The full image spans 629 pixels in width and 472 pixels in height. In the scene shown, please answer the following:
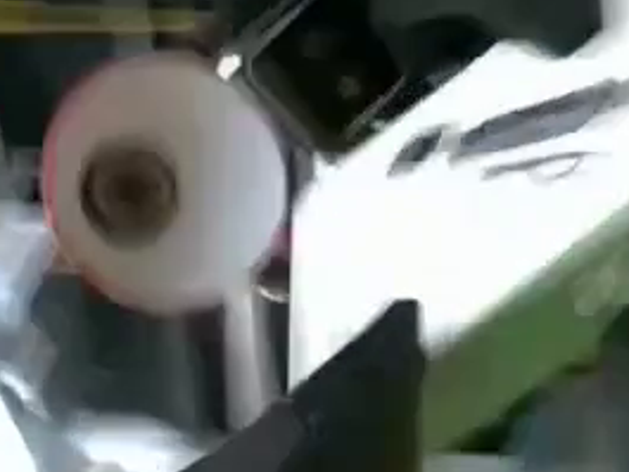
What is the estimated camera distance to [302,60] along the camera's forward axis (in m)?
0.24

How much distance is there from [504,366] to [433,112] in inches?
3.27

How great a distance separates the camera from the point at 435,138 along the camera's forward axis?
0.16 metres

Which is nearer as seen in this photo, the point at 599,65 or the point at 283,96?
the point at 599,65

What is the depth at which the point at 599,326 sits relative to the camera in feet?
0.34

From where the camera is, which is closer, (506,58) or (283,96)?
(506,58)

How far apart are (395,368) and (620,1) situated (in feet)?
0.35

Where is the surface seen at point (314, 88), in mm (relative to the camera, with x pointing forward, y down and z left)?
(244, -47, -1)

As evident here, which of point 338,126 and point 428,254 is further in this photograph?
point 338,126

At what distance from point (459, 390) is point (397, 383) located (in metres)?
0.03

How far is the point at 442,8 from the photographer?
0.624ft

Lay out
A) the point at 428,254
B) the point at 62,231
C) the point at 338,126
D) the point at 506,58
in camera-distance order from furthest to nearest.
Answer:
the point at 62,231
the point at 338,126
the point at 506,58
the point at 428,254

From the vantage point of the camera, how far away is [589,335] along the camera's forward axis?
0.336ft

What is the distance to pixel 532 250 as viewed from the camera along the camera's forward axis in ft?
0.34

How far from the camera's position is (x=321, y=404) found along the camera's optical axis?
0.07 meters

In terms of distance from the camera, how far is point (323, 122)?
0.24 metres

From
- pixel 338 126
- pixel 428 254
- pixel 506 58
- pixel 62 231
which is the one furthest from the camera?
pixel 62 231

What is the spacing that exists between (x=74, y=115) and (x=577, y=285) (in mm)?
371

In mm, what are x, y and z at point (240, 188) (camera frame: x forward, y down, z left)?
(439, -27, 39)

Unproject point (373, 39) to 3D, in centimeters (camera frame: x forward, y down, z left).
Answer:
(24.2, -6.3, -1.9)

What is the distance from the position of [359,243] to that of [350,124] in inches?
3.95

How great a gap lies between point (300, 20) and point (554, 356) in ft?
0.54

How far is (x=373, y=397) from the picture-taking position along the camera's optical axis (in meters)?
0.07
